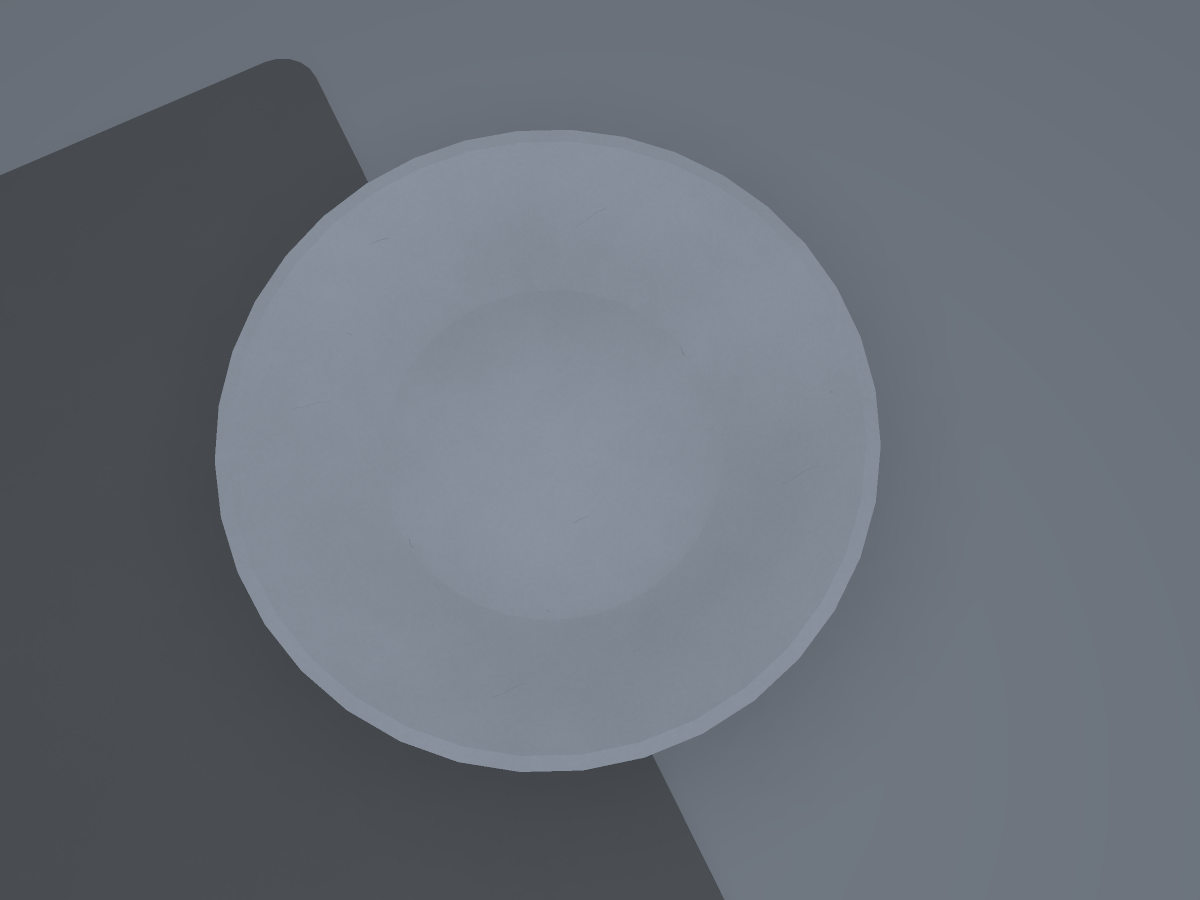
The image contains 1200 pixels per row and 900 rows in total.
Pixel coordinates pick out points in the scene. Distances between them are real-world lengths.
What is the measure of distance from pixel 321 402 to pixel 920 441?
0.139 meters

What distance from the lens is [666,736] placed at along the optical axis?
20.2 centimetres

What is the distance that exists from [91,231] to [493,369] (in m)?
0.108

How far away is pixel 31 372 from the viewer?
0.806 ft

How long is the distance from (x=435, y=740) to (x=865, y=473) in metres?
0.103

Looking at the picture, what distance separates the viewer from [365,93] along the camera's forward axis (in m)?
0.265

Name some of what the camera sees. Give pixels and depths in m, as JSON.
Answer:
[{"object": "plate", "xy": [547, 450], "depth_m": 0.236}]

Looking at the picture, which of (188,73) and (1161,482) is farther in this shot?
(188,73)

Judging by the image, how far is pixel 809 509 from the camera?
220 mm

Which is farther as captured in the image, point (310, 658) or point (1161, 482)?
point (1161, 482)

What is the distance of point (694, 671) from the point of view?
0.211 metres

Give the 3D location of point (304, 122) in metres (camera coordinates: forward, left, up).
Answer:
(0.262, 0.075, 0.084)

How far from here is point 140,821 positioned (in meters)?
0.220

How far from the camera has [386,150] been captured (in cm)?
26.0

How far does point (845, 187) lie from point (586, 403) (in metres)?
0.087

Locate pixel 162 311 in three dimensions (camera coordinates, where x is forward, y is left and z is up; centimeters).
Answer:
(24.9, 10.6, 3.4)

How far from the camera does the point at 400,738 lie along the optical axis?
20.2cm

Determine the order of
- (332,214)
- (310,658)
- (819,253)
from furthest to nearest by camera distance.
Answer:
(819,253) → (332,214) → (310,658)
